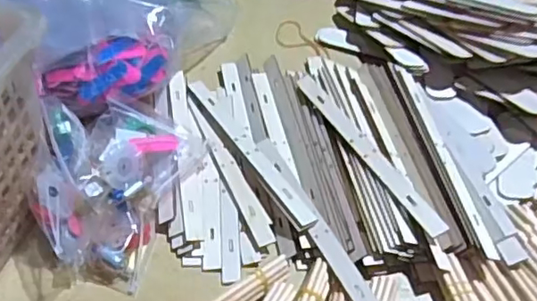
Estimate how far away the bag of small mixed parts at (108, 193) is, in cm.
47.3
